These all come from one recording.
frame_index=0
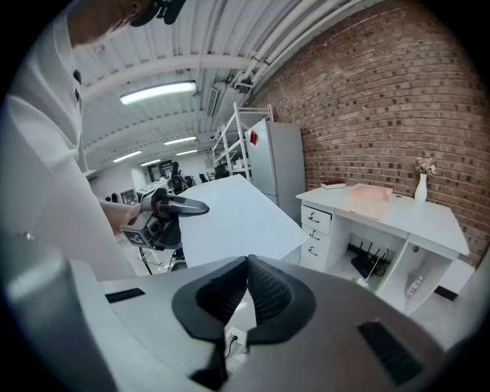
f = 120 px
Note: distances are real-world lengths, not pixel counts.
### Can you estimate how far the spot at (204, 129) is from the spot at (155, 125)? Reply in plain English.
The distance from the spot at (155, 125) to the spot at (204, 129) is 6 ft.

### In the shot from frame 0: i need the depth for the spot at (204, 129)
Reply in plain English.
The range from the camera to the spot at (204, 129) is 14 ft.

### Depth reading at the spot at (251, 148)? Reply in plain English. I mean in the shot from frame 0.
In camera coordinates, the spot at (251, 148) has a depth of 5 ft.

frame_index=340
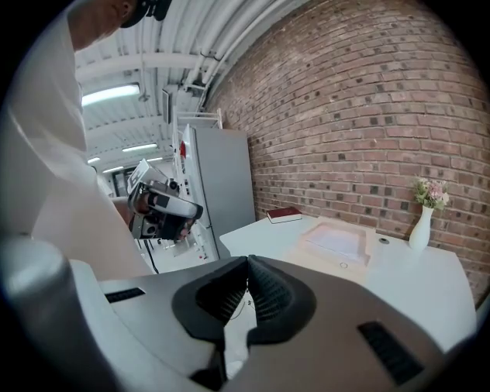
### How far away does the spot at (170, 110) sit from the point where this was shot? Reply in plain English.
Relative to the camera, the spot at (170, 110) sits at a depth of 7 ft.

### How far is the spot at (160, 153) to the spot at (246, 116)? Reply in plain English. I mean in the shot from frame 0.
The segment joining the spot at (160, 153) and the spot at (246, 116) has a length of 14 ft.

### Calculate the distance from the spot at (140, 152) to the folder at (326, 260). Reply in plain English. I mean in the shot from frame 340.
Taking depth into account, the spot at (140, 152) and the folder at (326, 260) are 19 ft apart.

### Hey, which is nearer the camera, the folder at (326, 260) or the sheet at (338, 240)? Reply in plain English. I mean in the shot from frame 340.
The nearer to the camera, of the folder at (326, 260) and the sheet at (338, 240), is the folder.

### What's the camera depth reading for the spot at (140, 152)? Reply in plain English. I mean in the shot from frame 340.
The range from the camera to the spot at (140, 152) is 11 ft.

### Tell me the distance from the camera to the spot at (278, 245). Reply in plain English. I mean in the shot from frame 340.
The distance between the lens and the spot at (278, 245) is 2 ft.

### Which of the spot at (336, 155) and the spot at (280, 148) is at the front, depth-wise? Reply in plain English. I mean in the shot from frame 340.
Of the spot at (336, 155) and the spot at (280, 148), the shallower in depth is the spot at (336, 155).

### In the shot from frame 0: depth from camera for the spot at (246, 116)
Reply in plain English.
The distance between the camera and the spot at (246, 116) comes out to 6 ft.

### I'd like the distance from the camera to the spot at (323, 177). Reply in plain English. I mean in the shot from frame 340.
The distance from the camera to the spot at (323, 177) is 2 ft.

